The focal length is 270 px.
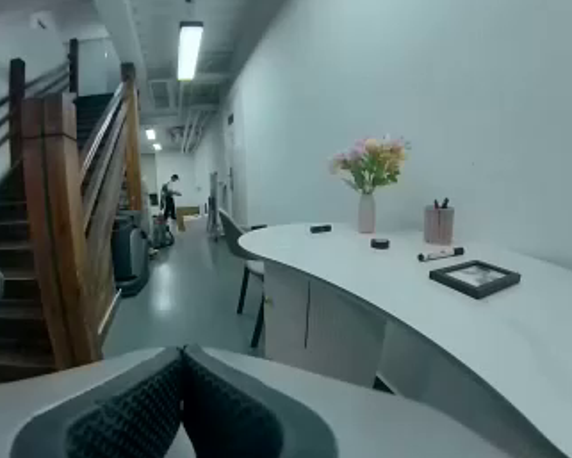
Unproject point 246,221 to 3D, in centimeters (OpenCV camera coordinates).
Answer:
(-45.5, -8.3, 322.5)

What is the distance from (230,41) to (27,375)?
3714 mm

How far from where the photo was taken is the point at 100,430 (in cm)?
5.2

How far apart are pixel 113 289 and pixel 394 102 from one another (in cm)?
216.6

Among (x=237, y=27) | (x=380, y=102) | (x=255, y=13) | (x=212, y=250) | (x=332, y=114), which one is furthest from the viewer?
(x=212, y=250)

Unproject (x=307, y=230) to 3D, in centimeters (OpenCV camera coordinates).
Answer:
(8.0, 0.7, 105.5)

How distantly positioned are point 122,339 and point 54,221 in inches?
45.30

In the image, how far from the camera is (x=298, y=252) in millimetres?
782

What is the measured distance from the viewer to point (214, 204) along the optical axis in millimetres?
4440

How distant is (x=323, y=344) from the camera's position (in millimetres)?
777

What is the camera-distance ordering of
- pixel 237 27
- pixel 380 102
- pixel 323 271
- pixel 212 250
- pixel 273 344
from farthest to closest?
1. pixel 212 250
2. pixel 237 27
3. pixel 380 102
4. pixel 273 344
5. pixel 323 271

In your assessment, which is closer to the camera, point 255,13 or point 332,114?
point 332,114

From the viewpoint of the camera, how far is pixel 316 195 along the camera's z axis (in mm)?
1712

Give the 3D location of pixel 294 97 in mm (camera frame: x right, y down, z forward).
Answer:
(102, -902, 1808)

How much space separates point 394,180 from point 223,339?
135.3 centimetres

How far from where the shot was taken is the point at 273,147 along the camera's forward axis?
7.445 ft

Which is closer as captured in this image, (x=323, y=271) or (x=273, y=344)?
(x=323, y=271)

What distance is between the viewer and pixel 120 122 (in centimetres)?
191.7

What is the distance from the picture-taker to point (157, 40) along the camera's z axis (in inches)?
95.22

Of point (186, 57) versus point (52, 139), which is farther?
point (186, 57)

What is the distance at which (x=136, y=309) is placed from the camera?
192.6cm

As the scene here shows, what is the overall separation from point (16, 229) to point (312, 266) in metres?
2.305

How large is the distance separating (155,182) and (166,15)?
9.384ft
